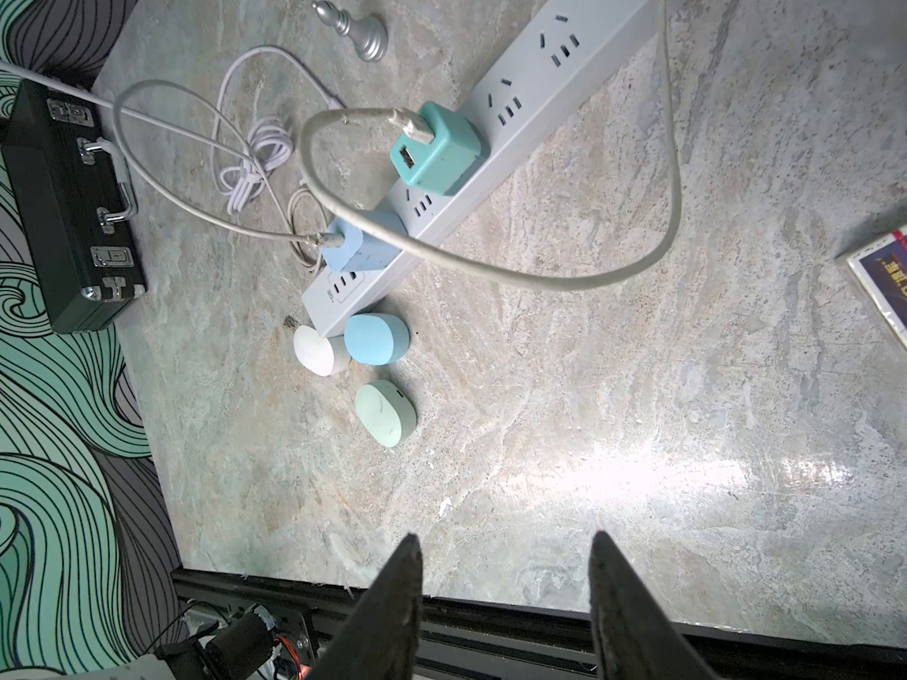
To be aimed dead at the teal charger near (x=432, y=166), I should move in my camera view up.
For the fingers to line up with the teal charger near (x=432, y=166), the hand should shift 3.9 cm to the left.
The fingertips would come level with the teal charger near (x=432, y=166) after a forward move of 17.6 cm.
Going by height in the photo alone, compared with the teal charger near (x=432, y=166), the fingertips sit lower.
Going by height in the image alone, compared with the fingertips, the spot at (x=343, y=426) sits higher.
